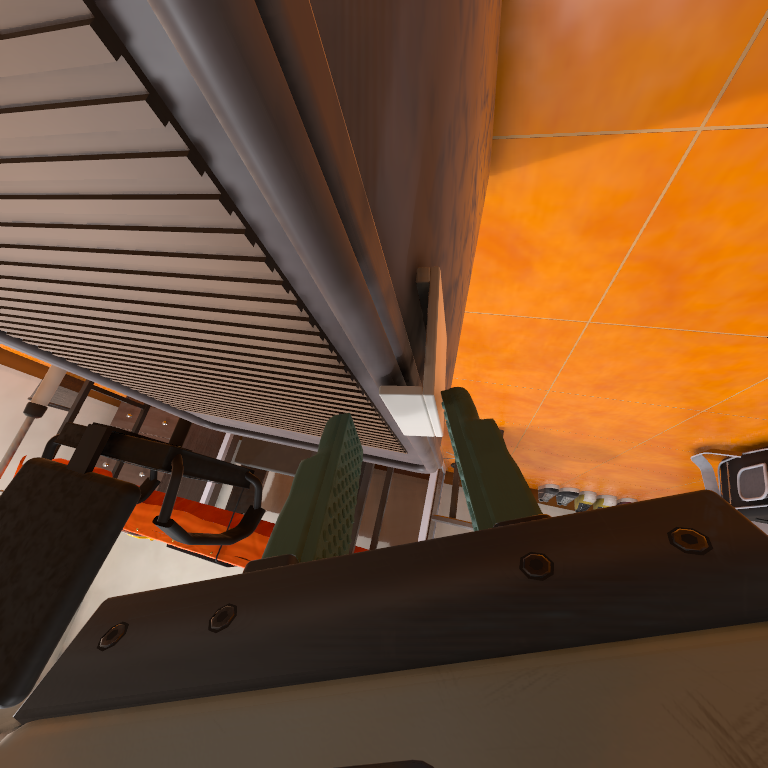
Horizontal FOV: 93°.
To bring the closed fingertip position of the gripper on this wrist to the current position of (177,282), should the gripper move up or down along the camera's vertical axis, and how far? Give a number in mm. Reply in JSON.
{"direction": "up", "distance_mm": 46}

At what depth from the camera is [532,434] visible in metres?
1.501

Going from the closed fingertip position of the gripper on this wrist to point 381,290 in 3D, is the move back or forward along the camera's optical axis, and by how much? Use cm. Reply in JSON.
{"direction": "back", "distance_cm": 5.5}

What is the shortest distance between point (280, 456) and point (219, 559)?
27.19 inches

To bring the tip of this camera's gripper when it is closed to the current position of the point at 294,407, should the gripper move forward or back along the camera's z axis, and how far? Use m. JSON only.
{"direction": "forward", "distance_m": 0.083}

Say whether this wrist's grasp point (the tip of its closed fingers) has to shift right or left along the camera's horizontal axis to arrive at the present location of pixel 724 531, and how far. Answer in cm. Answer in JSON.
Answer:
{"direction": "right", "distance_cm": 4.0}

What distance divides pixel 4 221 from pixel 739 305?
844mm

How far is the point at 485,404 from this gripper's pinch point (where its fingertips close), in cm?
120.0

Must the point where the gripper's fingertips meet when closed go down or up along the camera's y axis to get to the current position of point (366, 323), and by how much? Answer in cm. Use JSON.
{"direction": "up", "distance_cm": 3.2}

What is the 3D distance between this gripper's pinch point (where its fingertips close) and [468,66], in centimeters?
20.1

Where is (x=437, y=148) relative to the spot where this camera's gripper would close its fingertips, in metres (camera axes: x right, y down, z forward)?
(0.016, -0.116, 0.003)

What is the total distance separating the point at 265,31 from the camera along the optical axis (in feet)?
0.148

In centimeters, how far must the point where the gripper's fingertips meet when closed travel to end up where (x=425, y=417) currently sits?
1.1

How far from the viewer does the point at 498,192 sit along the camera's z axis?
0.500 meters

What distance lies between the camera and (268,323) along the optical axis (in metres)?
0.120

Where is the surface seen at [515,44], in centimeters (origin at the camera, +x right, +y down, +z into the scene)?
(12.6, -32.5, 34.9)

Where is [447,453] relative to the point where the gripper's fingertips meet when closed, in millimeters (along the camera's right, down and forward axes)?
(391, 420, 2130)

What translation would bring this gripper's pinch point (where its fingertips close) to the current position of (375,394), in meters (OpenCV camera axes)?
(-0.011, -0.011, 0.024)

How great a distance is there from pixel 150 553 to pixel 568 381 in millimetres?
3738

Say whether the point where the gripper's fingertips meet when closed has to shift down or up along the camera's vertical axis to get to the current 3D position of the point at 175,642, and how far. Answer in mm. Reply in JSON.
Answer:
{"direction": "down", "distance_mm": 25}
